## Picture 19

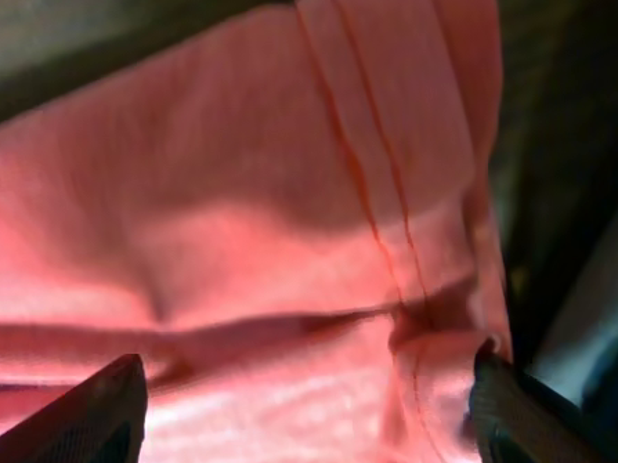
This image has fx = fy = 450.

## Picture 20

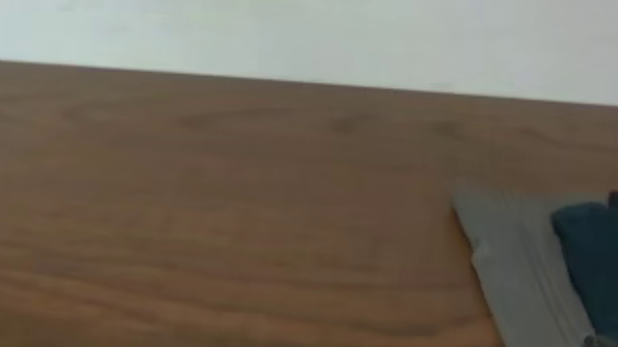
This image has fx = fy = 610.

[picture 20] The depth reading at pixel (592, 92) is 620 mm.
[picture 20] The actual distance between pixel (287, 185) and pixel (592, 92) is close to 351 mm.
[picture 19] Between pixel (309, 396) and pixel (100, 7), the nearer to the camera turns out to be pixel (100, 7).
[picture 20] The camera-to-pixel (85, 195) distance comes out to 423 mm.
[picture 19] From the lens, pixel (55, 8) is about 82 mm away.
